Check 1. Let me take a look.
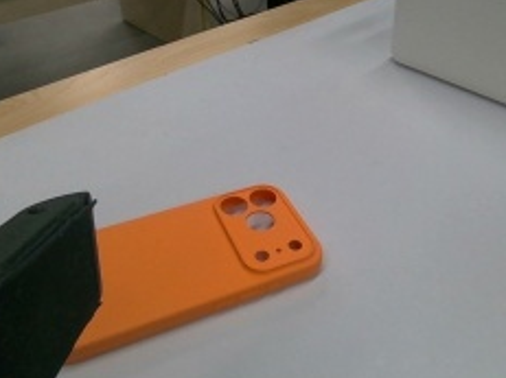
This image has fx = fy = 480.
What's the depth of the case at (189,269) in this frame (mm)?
257
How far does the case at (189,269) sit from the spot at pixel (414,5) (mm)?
318
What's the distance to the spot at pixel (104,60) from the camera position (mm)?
1807
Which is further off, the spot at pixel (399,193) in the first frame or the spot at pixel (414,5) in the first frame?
spot at pixel (414,5) in the first frame
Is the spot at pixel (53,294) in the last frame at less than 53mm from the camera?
No
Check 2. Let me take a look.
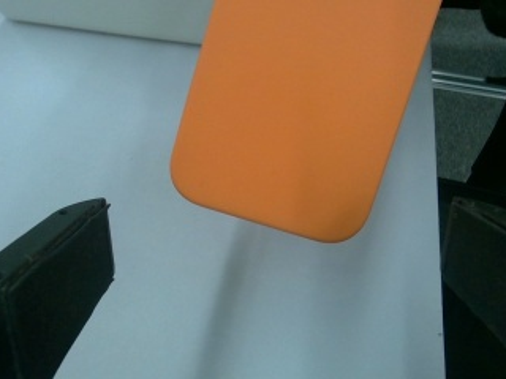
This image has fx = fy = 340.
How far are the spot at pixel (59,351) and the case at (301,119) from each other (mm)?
97
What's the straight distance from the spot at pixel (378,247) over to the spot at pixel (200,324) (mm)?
108
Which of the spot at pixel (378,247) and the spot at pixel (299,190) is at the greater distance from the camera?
spot at pixel (378,247)
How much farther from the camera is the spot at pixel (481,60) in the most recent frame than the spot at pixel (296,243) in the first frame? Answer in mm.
1032
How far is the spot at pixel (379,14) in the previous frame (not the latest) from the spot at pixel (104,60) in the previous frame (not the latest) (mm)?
1461
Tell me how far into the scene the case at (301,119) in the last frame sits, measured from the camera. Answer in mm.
122
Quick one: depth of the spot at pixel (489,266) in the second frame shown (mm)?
69
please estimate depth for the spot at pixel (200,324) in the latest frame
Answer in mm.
175
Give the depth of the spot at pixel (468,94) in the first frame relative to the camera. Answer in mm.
419
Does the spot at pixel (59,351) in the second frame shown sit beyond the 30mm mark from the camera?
Yes
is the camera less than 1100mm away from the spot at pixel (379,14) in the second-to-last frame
Yes
